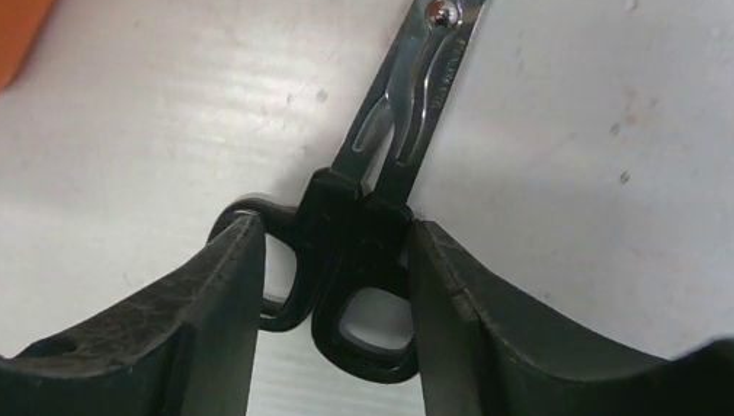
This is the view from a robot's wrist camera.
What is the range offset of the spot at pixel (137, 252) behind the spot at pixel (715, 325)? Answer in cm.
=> 2.3 cm more distance.
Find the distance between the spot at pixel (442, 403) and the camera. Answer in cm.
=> Around 10.1 cm.
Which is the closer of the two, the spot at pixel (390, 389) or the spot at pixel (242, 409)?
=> That's the spot at pixel (242, 409).
